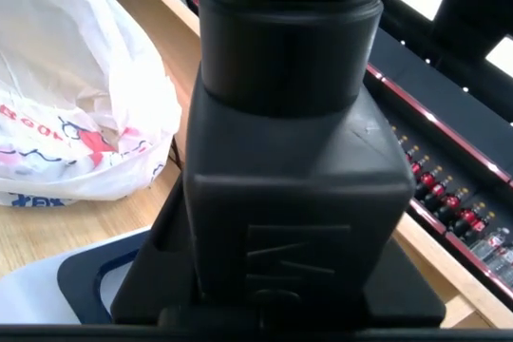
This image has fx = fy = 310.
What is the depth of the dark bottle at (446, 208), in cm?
176.0
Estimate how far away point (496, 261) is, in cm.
155.8
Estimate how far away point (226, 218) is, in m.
0.052
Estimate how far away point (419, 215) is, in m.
1.763
